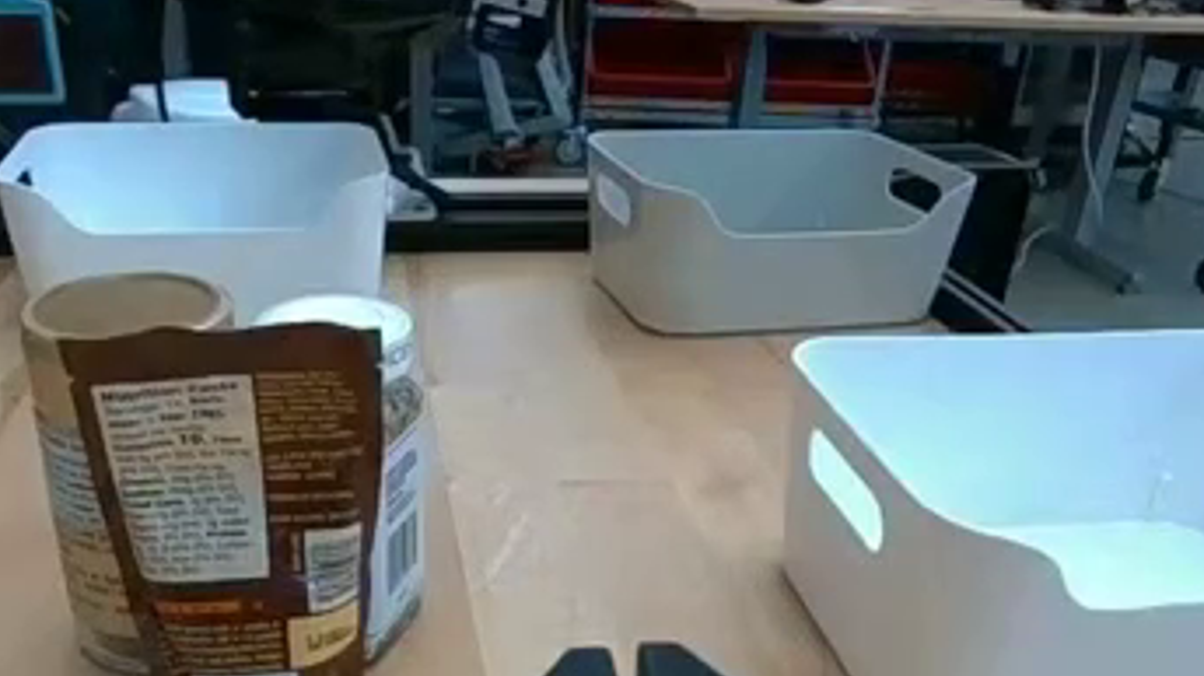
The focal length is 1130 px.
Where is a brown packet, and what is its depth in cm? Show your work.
Location: (232, 418)
Opposite edges: (111, 534), (373, 523)
Span in pixels = sqrt((373 - 111)^2 + (534 - 523)^2) = 262 px
Real span ≈ 7.2 cm
Distance from the camera = focal length * real span / span in pixels = 1130 * 7.2 / 262 = 31.1 cm
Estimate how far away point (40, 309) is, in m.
0.32
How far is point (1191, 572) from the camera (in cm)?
41.9
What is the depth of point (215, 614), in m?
0.32
